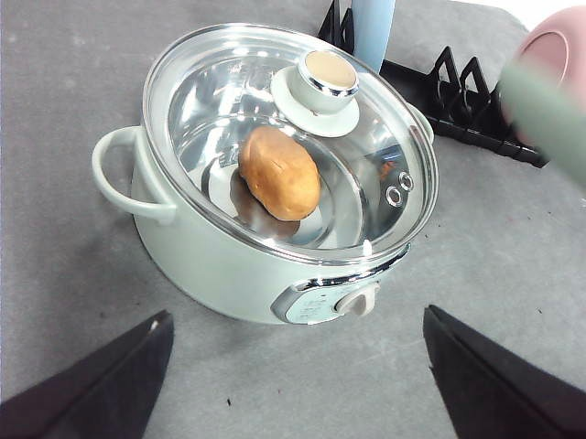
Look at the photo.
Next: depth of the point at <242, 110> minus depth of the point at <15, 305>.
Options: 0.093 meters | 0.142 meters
0.093 meters
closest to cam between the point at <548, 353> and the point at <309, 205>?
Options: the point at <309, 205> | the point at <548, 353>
the point at <309, 205>
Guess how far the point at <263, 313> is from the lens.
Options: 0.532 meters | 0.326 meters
0.326 meters
